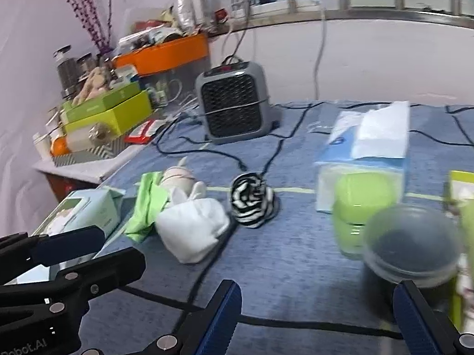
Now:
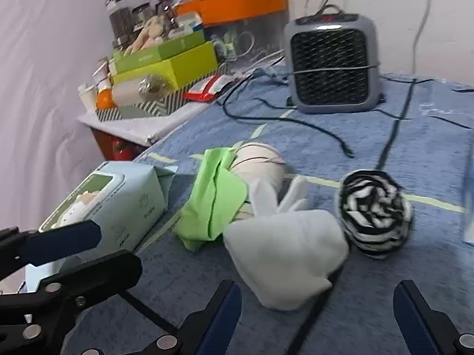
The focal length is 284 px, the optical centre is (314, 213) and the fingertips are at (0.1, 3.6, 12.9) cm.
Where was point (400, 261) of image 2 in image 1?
[268, 227]
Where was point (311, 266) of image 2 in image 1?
[204, 231]
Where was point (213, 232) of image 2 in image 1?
[149, 222]
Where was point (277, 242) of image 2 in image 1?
[183, 219]
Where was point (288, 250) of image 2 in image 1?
[190, 223]
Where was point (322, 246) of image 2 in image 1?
[210, 218]
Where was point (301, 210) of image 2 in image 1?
[197, 198]
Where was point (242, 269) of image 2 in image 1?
[166, 242]
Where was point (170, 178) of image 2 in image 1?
[120, 199]
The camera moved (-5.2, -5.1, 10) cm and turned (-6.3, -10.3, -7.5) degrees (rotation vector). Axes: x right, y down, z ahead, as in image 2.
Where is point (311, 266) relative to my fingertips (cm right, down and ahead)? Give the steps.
Match in image 1: (204, 231)
Lens distortion: small
Without the rotation = (204, 231) rotated by (6.3, 10.3, 7.5) degrees = (260, 189)
Shift in y = 189 - 266 = -77 px
Pixels from centre = 189 - 213 = -24 px
Depth = (focal length · move down - pixels from centre · move ahead) / shift = (284 · (-5.1) - (-24) · 10) / (-77) = (-1448.4 - (-240)) / (-77) = -1208.4 / (-77) = 15.7 cm
Right of the camera = (x - centre x) · depth / focal length = (311 - 314) · 15.7 / 284 = -0.2 cm
Down from the camera = (y - centre y) · depth / focal length = (266 - 213) · 15.7 / 284 = 2.9 cm
Offset = (right, down, depth) - fingertips = (-0.2, 2.9, 15.7) - (0.1, 3.6, 12.9) = (-0.3, -0.7, 2.8) cm
Would the fingertips close on that exact spot? no
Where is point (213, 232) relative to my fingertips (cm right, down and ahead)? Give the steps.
Match in image 1: (149, 222)
Lens distortion: noticeable, but triangulation still works here
Without the rotation = (149, 222) rotated by (6.3, 10.3, 7.5) degrees = (213, 174)
Shift in y = 174 - 232 = -58 px
Pixels from centre = 174 - 213 = -39 px
Depth = (focal length · move down - pixels from centre · move ahead) / shift = (284 · (-5.1) - (-39) · 10) / (-58) = (-1448.4 - (-390)) / (-58) = -1058.4 / (-58) = 18.2 cm
Right of the camera ≈ -6.8 cm
Down from the camera ≈ 1.3 cm
Offset = (right, down, depth) - fingertips = (-6.8, 1.3, 18.2) - (0.1, 3.6, 12.9) = (-6.9, -2.3, 5.3) cm
Would the fingertips close on that exact spot? no
